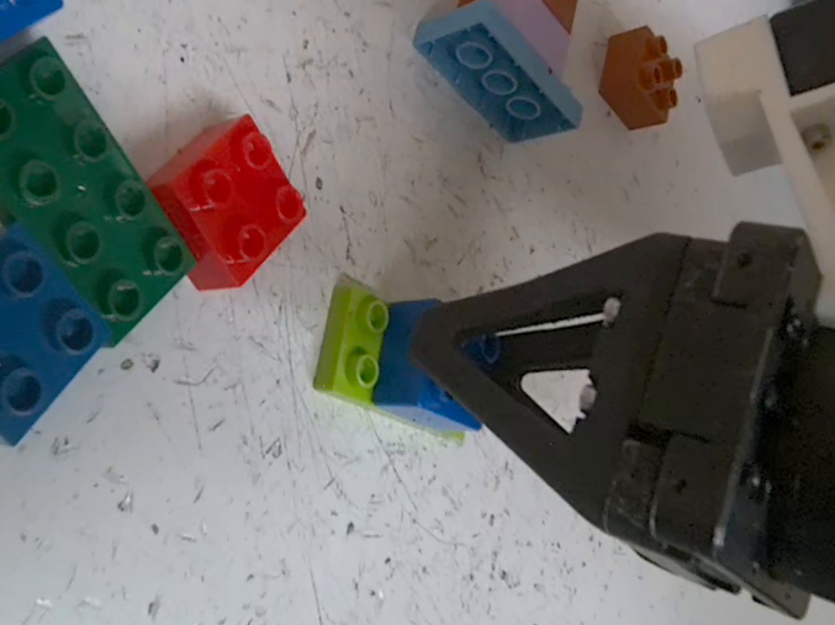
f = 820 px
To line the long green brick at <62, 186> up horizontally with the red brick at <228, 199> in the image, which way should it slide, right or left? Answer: right
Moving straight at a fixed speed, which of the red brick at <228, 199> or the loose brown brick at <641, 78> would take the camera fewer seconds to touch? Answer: the red brick
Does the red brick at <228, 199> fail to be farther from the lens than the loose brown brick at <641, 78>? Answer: yes
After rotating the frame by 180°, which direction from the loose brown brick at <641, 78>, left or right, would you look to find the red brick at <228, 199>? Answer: right
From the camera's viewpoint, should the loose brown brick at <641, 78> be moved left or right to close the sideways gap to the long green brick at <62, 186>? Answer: left
